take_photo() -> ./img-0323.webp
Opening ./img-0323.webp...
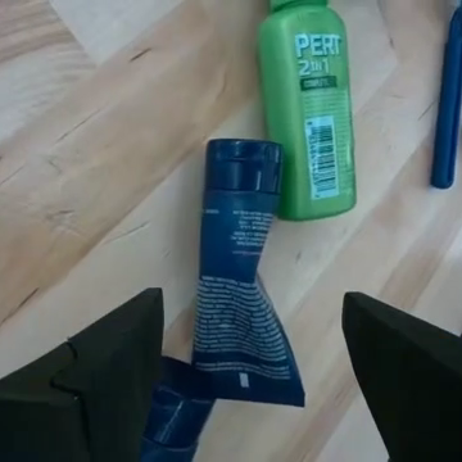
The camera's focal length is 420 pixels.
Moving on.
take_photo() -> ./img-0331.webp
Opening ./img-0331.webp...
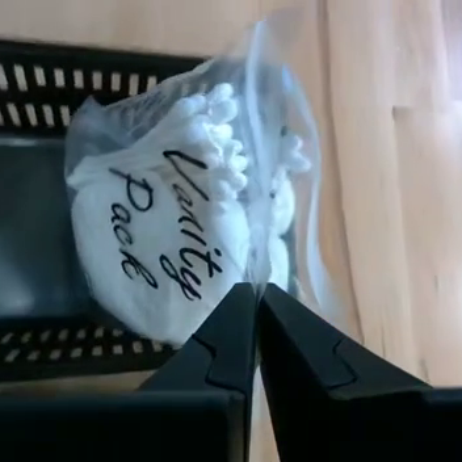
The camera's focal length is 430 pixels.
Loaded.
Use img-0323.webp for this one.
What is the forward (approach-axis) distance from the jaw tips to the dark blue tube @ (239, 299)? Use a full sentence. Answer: The approach depth from the fingertips to the dark blue tube @ (239, 299) is about 3 cm.
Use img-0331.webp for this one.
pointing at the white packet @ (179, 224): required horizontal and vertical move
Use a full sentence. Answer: The lateral and vertical move bringing the gripper in line with the white packet @ (179, 224) is 2 cm left and 2 cm up.
